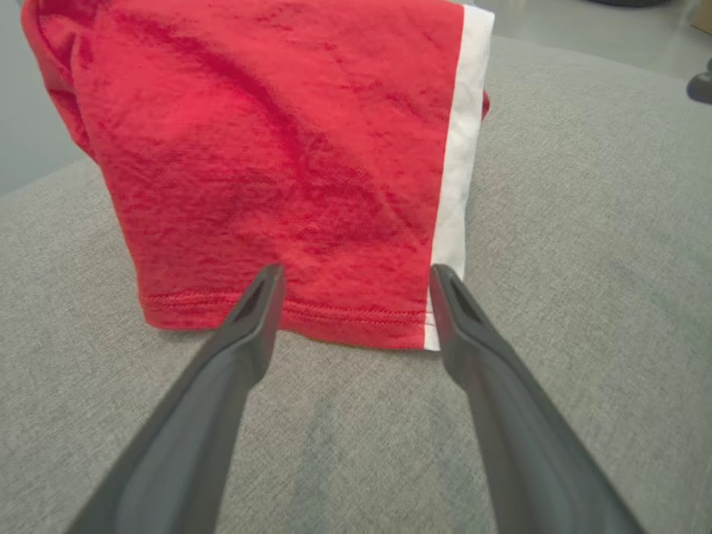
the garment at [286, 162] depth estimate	14.8 cm
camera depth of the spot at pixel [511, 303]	18.6 cm
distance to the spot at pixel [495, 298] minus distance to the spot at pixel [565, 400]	2.8 cm
